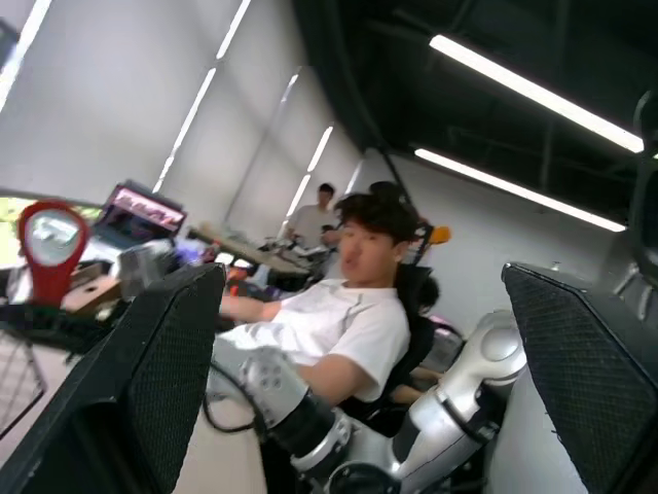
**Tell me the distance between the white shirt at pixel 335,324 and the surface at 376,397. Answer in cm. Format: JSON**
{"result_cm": 19.0}

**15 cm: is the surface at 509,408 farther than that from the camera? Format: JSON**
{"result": true}

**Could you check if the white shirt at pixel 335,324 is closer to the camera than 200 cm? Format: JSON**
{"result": true}

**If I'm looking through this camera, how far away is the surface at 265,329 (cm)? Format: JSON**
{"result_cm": 103.8}

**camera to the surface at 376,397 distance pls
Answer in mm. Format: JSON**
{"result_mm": 885}

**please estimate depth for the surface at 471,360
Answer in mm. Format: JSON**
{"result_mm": 371}

